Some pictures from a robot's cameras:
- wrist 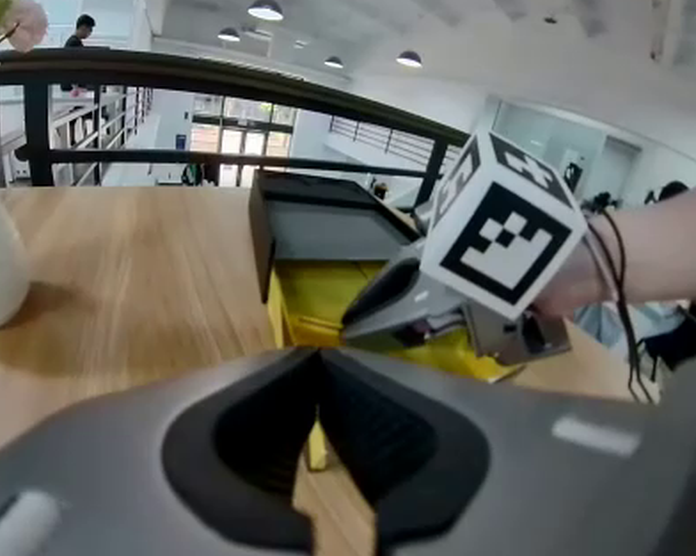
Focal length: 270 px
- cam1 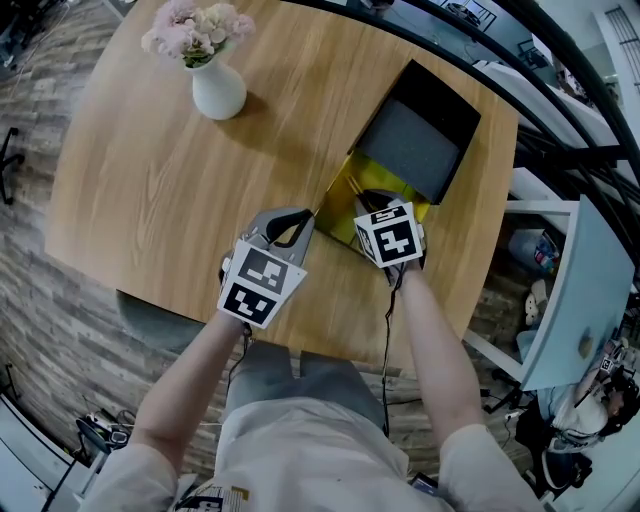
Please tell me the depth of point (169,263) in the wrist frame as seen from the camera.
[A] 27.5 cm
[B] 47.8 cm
A
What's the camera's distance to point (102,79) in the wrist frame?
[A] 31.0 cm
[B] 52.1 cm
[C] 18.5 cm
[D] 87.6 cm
A
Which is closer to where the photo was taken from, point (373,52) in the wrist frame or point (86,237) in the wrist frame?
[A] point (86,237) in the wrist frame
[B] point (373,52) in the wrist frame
A
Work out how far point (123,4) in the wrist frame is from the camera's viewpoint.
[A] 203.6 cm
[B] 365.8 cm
A
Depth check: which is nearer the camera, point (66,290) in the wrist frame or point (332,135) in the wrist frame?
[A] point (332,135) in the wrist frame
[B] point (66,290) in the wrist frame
B
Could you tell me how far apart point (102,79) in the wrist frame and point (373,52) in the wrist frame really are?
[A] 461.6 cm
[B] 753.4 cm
B
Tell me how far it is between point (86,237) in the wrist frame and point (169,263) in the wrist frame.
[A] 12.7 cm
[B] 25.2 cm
A
